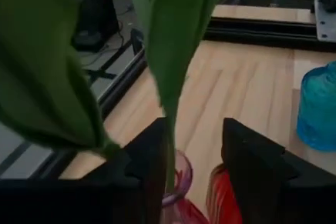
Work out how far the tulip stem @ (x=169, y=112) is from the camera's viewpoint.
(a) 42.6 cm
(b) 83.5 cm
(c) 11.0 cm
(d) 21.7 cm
c
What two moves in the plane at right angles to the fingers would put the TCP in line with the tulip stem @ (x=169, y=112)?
left: 1.3 cm and up: 0.7 cm
